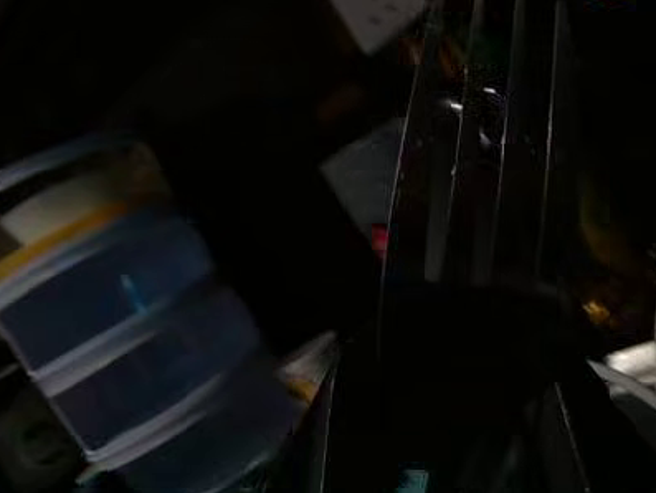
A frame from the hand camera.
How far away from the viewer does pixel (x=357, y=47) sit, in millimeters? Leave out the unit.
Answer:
614
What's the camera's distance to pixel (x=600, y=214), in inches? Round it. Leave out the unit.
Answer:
19
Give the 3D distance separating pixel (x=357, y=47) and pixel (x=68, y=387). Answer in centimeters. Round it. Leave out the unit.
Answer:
42
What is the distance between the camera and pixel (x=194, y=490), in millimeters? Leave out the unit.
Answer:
655
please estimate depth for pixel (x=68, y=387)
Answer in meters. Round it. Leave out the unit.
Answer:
0.67
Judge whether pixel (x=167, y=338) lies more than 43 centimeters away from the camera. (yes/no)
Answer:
yes
